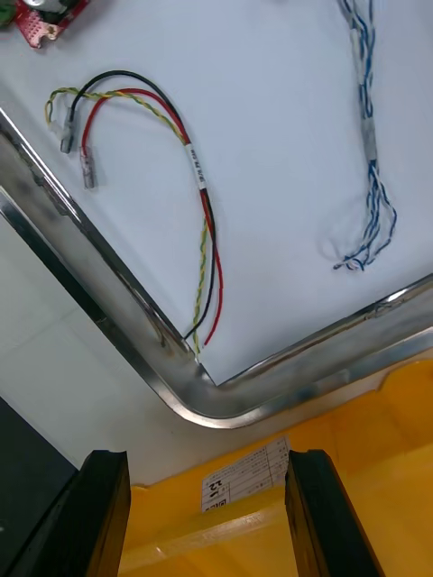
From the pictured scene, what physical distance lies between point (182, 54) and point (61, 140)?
0.256 feet

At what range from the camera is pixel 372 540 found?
0.957ft

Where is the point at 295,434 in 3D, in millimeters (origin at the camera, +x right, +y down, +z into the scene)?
(60, 101, 244)

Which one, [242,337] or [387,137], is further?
[242,337]

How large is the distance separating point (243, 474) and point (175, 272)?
0.144 meters

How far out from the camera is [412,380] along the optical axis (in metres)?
0.220

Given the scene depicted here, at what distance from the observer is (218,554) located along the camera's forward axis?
0.321m

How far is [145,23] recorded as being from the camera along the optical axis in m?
0.165

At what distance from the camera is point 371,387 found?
232mm

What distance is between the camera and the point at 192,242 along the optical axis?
206 millimetres

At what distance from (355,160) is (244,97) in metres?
0.064

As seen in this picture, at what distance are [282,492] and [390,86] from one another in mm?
213

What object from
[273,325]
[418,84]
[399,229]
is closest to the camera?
[418,84]

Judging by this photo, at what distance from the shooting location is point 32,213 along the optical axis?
0.607 ft

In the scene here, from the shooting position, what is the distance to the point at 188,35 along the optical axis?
0.165 m

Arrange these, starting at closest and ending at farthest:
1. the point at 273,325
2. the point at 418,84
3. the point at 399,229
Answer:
the point at 418,84 < the point at 399,229 < the point at 273,325

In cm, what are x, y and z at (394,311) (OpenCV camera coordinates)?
(10.4, 1.3, 19.9)

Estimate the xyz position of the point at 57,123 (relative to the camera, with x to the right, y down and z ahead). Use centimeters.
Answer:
(-8.1, -8.8, 18.8)

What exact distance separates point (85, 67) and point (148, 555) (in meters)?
0.288

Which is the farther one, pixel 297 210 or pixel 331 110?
pixel 297 210

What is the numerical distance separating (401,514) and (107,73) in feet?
1.186

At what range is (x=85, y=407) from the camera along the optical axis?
0.898 ft
